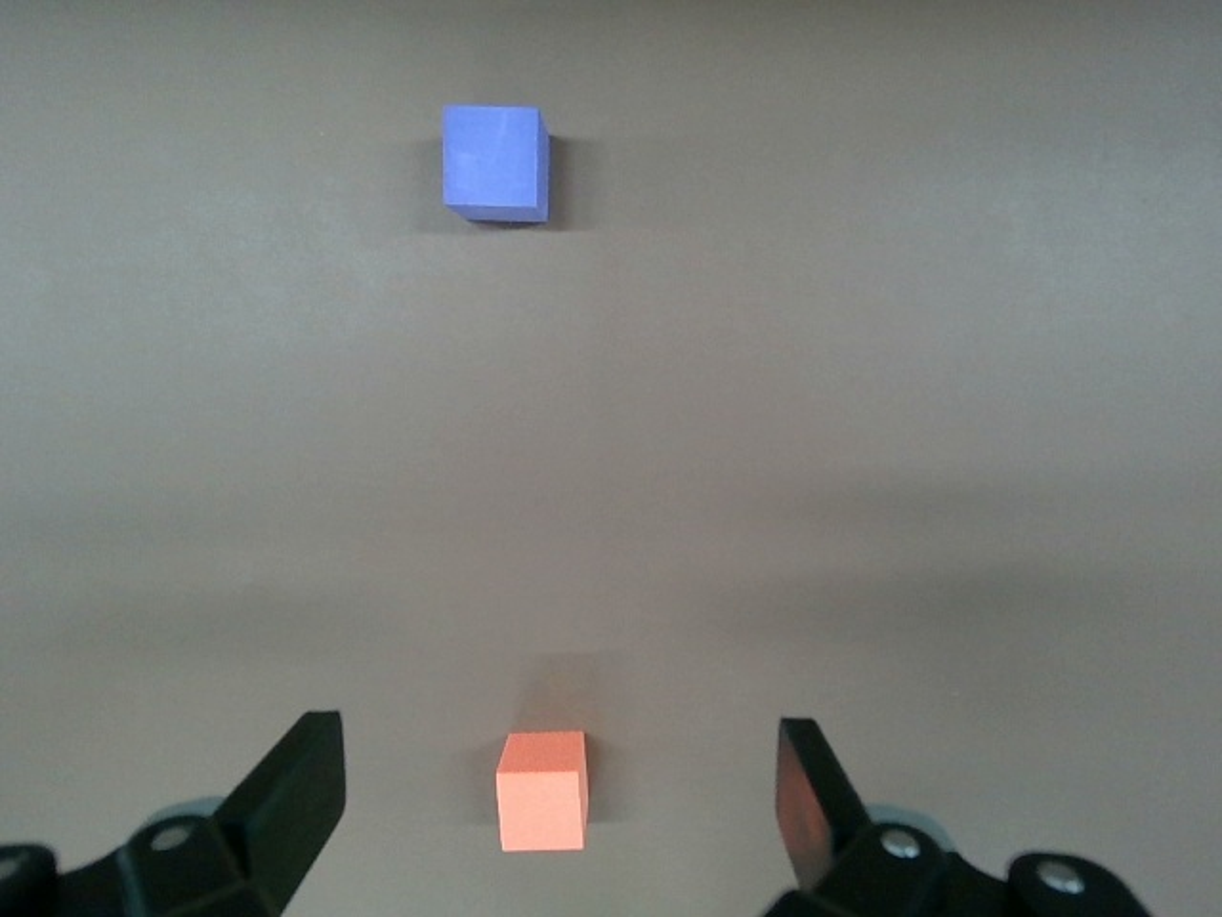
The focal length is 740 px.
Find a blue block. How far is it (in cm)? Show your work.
Position in the image: (493, 148)
Opposite edges: (496, 107), (496, 220)
Span in the image = 220 − 107 = 113 px
True span ≈ 6.7 cm
Distance from the camera = focal length × true span / span in the image = 740 × 6.7 / 113 = 43.9 cm
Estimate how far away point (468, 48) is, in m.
0.50
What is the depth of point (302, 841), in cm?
13.2
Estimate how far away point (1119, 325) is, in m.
0.53
